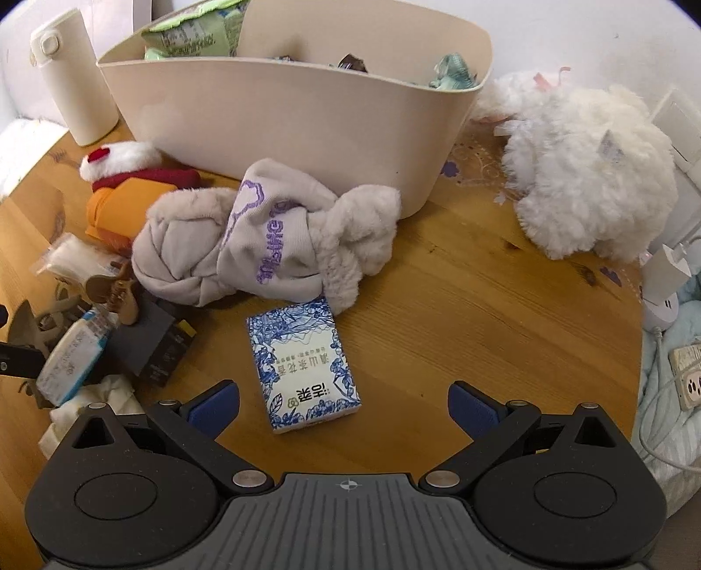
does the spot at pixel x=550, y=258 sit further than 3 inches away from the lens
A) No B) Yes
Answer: B
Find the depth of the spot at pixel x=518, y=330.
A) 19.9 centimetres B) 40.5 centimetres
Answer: A
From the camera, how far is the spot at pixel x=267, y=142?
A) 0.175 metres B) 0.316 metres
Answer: A
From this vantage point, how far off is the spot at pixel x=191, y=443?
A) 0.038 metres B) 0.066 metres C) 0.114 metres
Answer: B
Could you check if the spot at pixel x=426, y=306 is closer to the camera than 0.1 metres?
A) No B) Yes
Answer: A
